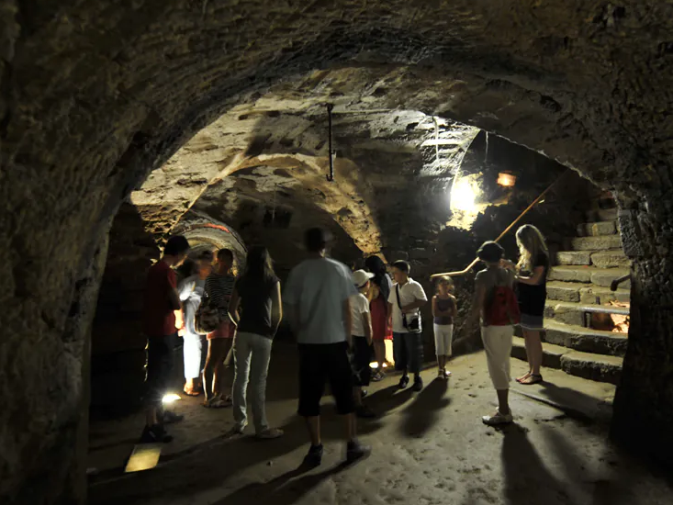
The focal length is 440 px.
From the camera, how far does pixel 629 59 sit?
7.51 feet

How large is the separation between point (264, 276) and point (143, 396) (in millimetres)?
2149

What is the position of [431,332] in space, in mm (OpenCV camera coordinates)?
(1441, 1197, 6445)

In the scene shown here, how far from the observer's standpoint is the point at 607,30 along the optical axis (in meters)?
2.19

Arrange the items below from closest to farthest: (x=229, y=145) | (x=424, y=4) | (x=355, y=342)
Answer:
1. (x=424, y=4)
2. (x=355, y=342)
3. (x=229, y=145)

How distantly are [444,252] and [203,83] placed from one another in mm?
5021

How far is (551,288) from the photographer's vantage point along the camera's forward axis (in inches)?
249

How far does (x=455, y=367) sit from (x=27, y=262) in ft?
16.5

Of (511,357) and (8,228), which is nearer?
(8,228)

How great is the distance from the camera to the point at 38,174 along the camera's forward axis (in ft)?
4.98

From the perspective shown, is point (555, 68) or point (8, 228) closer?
point (8, 228)

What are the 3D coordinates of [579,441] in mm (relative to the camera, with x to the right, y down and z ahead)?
(1825, 1410, 3156)

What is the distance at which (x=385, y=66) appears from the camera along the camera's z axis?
3423 millimetres

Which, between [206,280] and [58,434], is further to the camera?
[206,280]

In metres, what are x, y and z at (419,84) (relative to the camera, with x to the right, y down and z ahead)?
(0.76, -1.52, 3.94)

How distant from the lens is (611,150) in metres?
2.96

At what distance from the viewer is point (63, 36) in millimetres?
1425

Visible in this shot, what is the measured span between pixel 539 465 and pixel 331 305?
5.74 ft

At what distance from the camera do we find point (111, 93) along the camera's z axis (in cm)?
167

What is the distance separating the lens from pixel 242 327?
347 cm

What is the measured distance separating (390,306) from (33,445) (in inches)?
154

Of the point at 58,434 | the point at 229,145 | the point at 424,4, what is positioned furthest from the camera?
the point at 229,145

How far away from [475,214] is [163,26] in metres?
6.14
